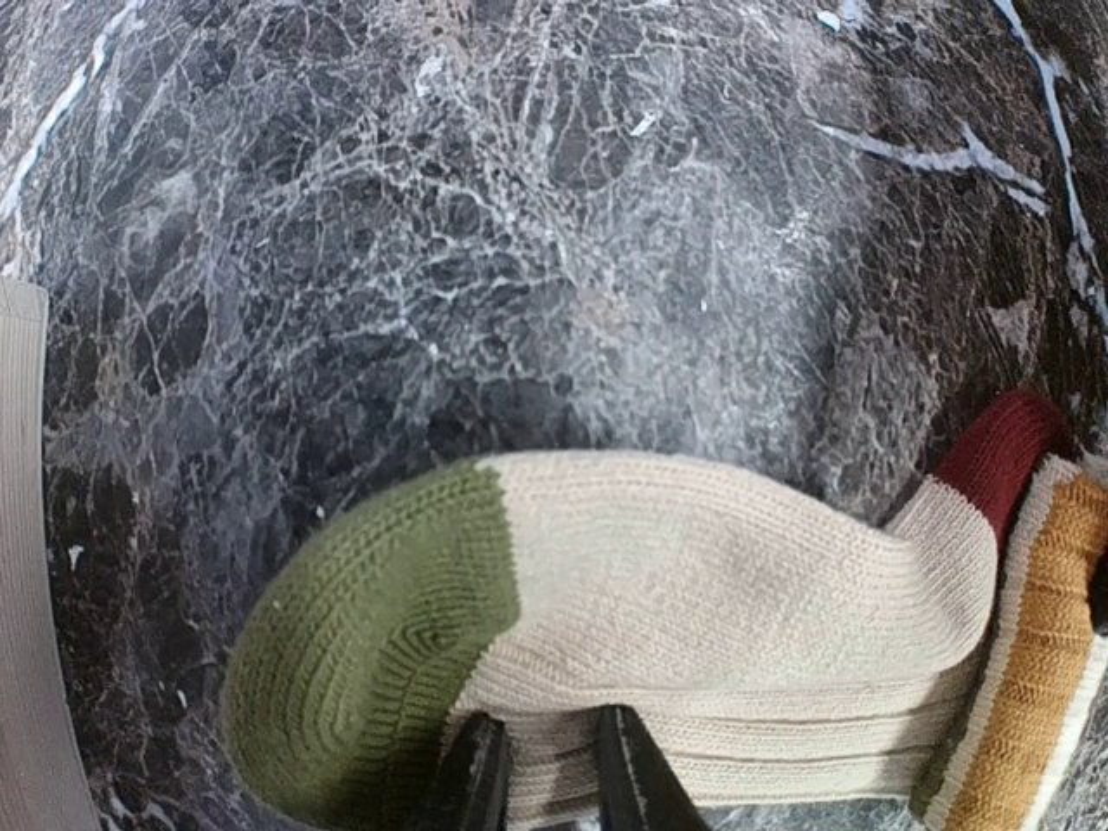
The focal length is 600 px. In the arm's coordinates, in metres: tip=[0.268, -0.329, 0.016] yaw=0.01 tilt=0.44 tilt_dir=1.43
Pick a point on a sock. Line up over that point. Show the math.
Sock: pixel (790, 644)
Where the gripper would land: (554, 733)
Error right in the picture: about 0.039 m
Error up in the picture: about 0.016 m
Picture right, in the arm's axes = (cos(yaw), sin(yaw)) = (cos(0.01), sin(0.01)) = (1.000, 0.010)
Picture up, in the arm's axes = (-sin(yaw), cos(yaw)) = (-0.010, 1.000)
Move = error right * picture right + error up * picture up = 0.039 * (1.000, 0.010) + 0.016 * (-0.010, 1.000) = (0.039, 0.016) m
New position = tip + move = (0.268, -0.329) + (0.039, 0.016) = (0.307, -0.313) m
Length of the move = sqrt(0.039^2 + 0.016^2) = 0.042 m
Already lined up (within 0.02 m)? 0.042 >= 0.02, so no
